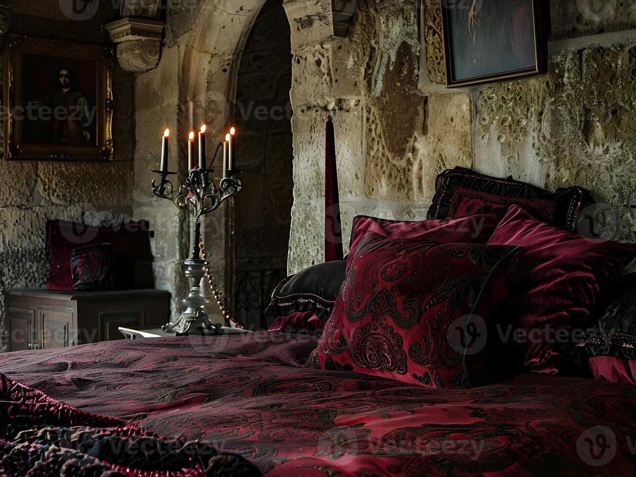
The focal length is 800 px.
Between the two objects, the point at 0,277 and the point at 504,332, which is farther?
the point at 0,277

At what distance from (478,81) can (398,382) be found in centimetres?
127

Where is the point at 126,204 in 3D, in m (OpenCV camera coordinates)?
(-1.13, -0.20, 4.70)

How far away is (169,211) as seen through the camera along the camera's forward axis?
176 inches

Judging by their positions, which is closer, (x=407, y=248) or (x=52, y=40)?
(x=407, y=248)

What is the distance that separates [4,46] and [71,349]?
8.43 feet

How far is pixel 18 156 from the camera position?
13.9 ft

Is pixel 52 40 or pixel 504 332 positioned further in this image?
pixel 52 40

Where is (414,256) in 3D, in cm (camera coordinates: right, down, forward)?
(22, 4, 181)

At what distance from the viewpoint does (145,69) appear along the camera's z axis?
460 cm

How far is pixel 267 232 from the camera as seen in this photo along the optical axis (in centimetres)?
530

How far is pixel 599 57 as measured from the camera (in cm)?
227

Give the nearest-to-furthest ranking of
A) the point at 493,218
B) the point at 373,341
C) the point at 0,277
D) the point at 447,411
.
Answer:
the point at 447,411 < the point at 373,341 < the point at 493,218 < the point at 0,277

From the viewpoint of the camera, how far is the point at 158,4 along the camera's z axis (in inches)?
176

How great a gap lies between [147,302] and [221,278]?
470mm

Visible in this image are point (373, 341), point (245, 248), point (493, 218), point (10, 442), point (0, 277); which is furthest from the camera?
point (245, 248)

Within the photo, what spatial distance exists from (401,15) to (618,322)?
5.28ft

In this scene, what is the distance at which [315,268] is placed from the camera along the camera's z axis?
240 cm

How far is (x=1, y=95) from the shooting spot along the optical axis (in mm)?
4186

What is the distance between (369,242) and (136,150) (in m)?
2.95

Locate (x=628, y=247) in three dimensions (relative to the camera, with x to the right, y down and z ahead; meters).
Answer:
(0.71, 0.02, 1.85)

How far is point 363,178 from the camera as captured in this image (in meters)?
3.06

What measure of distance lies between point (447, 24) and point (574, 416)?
1.68m
